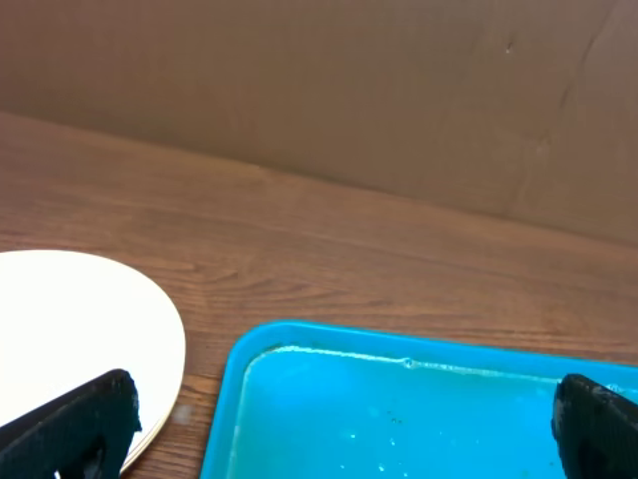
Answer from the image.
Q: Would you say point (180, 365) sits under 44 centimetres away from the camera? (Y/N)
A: Y.
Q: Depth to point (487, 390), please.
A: Roughly 32.6 centimetres.
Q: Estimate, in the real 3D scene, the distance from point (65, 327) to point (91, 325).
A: Roughly 1.5 centimetres.
